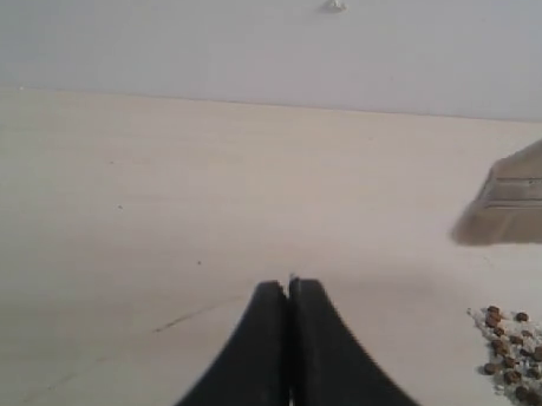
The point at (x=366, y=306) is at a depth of 41.7 cm.
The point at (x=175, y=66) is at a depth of 65.5 cm.
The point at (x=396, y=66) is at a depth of 67.7 cm.
